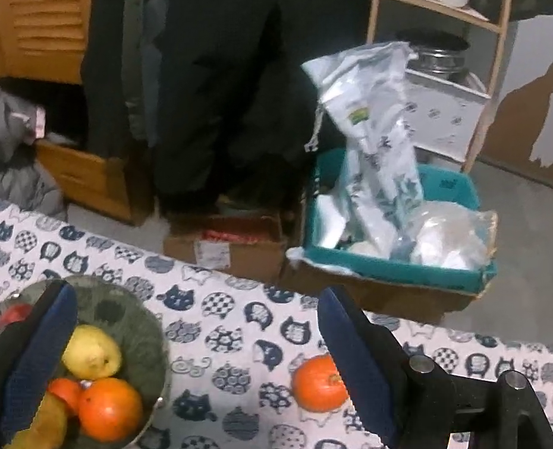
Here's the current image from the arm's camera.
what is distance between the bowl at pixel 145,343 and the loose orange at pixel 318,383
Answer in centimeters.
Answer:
19.0
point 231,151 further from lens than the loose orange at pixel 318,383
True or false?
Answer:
true
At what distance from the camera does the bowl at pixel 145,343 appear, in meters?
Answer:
0.372
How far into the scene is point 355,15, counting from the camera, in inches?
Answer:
25.0
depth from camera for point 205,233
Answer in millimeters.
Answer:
873
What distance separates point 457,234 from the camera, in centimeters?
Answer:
58.1
